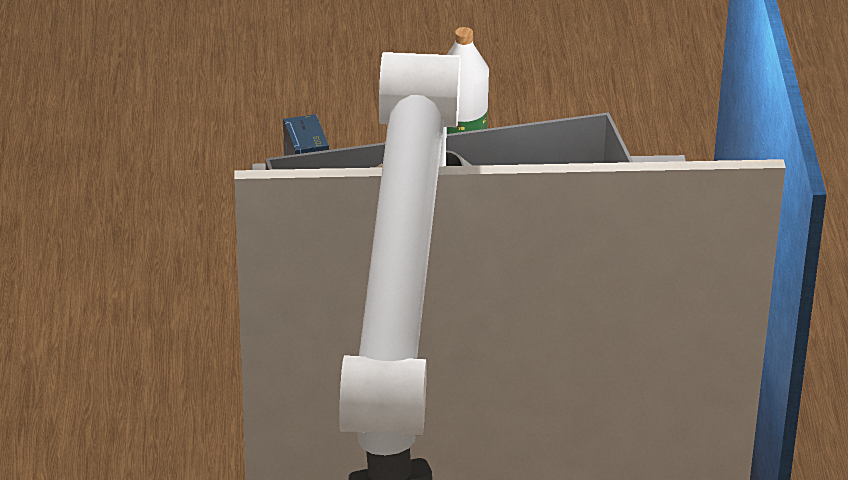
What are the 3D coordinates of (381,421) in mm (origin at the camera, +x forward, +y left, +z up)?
(3769, 56, -240)

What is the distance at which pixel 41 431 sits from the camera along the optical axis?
5.849 metres

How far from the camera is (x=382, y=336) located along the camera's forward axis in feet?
12.498

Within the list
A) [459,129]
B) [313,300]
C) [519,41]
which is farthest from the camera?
[519,41]

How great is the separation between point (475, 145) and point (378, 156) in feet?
0.556

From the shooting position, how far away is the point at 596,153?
492.5cm

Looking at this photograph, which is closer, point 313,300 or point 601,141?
point 313,300

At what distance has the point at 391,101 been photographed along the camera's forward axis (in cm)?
400.4

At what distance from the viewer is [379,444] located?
3.804 metres

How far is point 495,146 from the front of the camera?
486.3 cm

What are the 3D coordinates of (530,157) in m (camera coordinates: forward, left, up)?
(4.896, -0.183, 0.142)

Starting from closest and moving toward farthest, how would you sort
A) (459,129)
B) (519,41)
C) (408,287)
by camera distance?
(408,287) → (459,129) → (519,41)

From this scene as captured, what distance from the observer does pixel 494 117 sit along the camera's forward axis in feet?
22.034

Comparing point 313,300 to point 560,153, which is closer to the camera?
point 313,300

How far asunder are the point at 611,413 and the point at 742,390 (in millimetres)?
204

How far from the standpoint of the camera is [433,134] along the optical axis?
13.059 ft

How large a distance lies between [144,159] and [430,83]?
265.6 centimetres

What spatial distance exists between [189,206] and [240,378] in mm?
601

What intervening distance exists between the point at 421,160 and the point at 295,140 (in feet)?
2.932

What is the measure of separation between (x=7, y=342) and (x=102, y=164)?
645 mm

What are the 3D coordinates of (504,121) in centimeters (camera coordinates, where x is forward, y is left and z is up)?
(670.4, -19.0, 27.9)

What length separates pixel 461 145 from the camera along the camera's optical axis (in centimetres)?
484.4

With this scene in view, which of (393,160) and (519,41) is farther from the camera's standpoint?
(519,41)
